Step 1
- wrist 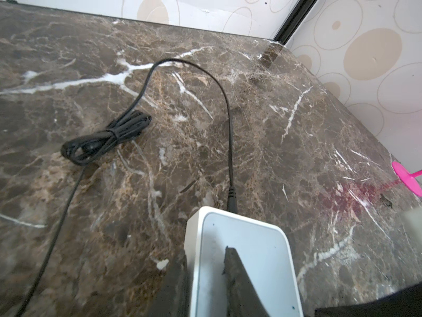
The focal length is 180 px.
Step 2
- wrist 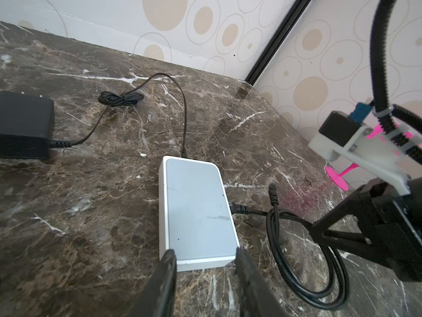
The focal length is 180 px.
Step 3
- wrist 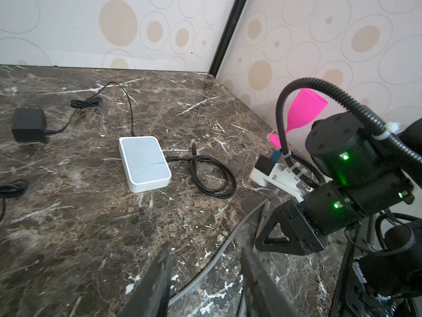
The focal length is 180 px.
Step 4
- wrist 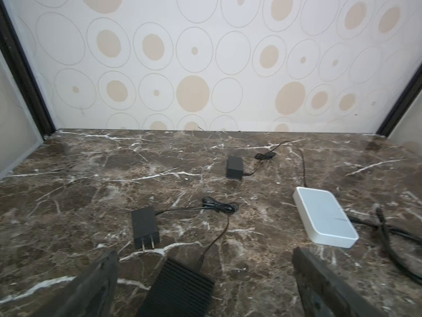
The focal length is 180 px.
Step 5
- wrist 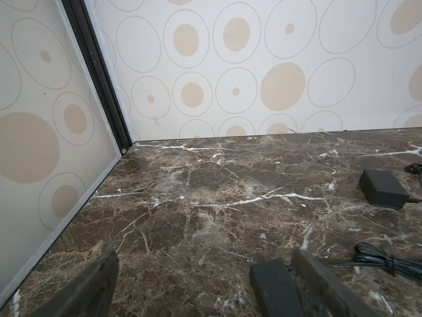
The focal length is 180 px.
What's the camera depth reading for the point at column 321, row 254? That's 21.0 cm.
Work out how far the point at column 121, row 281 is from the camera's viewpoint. The depth is 19.8 cm.
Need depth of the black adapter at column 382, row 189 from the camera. Roughly 24.8 cm.
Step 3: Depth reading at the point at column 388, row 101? Approximately 50.6 cm.
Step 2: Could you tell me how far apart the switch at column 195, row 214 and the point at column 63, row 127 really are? Estimated: 15.9 cm.
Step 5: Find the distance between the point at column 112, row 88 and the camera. The point at column 112, row 88 sits about 44.2 cm away.
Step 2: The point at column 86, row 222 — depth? Looks like 13.8 cm.
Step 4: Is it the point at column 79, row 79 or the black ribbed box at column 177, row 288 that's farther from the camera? The point at column 79, row 79 is further.
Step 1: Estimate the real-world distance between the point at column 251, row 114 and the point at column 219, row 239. That's roughly 17.5 cm.
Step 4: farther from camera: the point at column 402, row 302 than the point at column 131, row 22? No
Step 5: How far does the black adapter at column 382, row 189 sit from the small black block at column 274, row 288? I'd say 20.8 cm.
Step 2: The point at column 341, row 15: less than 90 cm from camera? Yes
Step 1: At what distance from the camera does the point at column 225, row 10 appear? Somewhere near 36.1 cm.
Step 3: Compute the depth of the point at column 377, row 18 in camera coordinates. The point at column 377, row 18 sits about 48.3 cm away.
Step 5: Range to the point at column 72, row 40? Looks like 36.7 cm.
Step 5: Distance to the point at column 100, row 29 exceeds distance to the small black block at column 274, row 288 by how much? Something like 22.7 cm.
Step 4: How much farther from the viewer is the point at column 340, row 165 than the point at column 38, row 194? Just about 18.3 cm.
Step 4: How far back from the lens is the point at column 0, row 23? 37.4 cm or so.
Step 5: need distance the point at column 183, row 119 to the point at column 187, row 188 23.0 cm
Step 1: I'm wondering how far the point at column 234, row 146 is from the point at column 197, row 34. Best guess: 20.6 cm.
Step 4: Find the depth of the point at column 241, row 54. 52.1 cm, roughly.
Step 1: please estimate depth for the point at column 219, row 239 About 9.7 cm from the camera.
